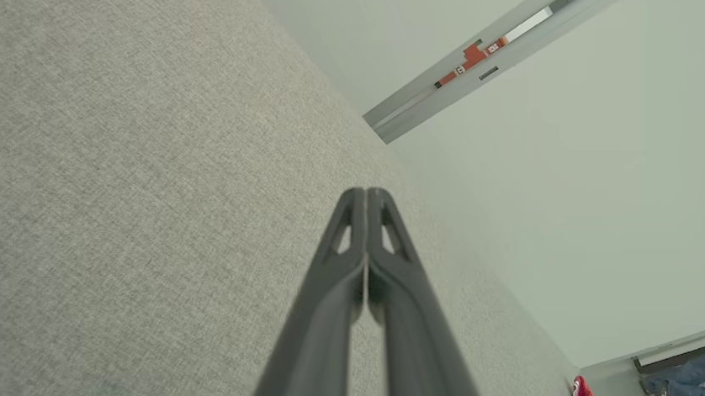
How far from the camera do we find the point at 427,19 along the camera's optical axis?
2.262ft

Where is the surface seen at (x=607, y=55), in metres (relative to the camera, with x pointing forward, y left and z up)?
(0.678, -0.433, 0.243)

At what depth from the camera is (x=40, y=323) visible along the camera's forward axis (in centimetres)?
14.6

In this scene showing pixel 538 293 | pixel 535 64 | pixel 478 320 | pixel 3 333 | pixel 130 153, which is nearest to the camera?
pixel 3 333

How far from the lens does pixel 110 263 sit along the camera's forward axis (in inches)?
6.77

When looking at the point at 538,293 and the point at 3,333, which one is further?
the point at 538,293

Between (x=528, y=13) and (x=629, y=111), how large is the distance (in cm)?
26.6

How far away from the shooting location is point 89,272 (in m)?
0.16

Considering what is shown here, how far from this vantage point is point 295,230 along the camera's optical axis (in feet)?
0.87

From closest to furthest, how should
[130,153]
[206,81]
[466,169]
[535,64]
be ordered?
[130,153] → [206,81] → [535,64] → [466,169]

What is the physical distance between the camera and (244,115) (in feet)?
0.92

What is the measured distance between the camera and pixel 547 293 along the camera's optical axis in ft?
3.39

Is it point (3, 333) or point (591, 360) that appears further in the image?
point (591, 360)

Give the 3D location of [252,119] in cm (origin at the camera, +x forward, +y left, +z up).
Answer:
(28.6, 7.0, 5.5)

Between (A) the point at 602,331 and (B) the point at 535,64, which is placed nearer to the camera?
(B) the point at 535,64

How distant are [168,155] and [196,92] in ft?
0.19

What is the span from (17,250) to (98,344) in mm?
46

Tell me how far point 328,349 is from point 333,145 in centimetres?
30.7

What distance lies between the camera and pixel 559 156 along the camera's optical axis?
2.630 feet

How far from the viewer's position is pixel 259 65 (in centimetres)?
33.1

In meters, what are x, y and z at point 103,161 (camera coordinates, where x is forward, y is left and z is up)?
(0.187, 0.115, 0.017)

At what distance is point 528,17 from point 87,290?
2.384ft

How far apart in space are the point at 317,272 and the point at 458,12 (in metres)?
0.71
